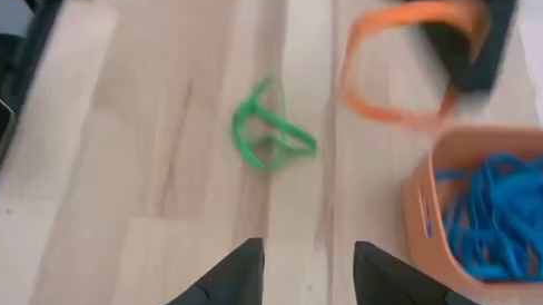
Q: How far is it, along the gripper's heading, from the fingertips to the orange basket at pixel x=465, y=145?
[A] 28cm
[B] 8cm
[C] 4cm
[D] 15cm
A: D
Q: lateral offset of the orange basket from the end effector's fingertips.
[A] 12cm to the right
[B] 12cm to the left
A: A
